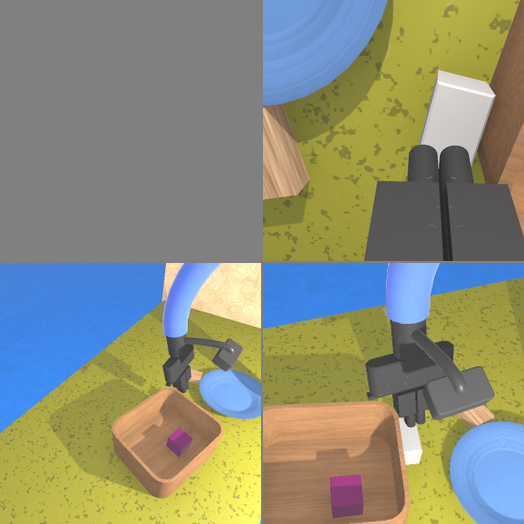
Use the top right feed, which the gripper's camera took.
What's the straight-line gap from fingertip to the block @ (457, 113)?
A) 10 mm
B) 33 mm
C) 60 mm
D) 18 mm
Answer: B) 33 mm
